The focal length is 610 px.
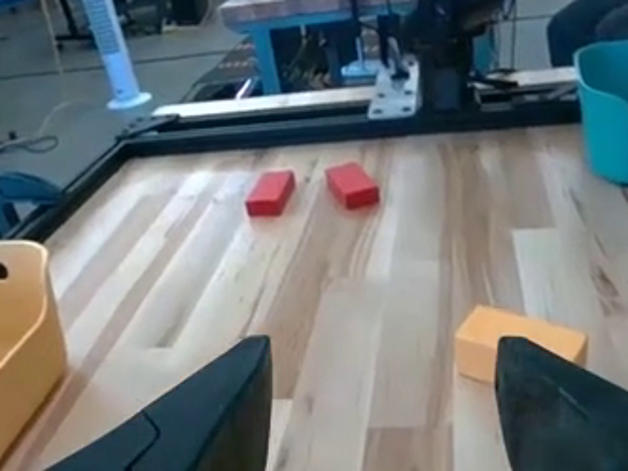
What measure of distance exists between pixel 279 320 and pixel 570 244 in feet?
0.684

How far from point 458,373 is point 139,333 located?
8.41 inches

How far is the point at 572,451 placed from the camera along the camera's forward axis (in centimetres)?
7.7

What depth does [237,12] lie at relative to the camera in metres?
1.655

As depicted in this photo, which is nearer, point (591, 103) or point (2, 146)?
point (591, 103)

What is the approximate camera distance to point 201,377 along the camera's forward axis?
3.41 inches

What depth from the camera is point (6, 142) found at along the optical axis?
12.132 ft

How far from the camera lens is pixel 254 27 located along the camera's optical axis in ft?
5.478

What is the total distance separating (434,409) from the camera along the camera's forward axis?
31.2 cm

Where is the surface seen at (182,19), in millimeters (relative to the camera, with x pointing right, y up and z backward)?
(-1105, 1815, -5283)

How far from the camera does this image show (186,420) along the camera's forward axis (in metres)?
0.072

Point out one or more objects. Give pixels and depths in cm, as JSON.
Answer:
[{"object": "red blocks", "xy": [271, 193], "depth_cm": 54.0}, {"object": "orange block", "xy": [481, 341], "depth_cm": 30.9}]

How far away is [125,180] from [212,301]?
0.278 meters

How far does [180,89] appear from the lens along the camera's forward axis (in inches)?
157.83

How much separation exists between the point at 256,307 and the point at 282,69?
1.443m

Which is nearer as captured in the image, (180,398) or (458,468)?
(180,398)

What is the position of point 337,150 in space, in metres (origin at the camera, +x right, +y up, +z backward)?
(0.025, 0.087, -0.638)
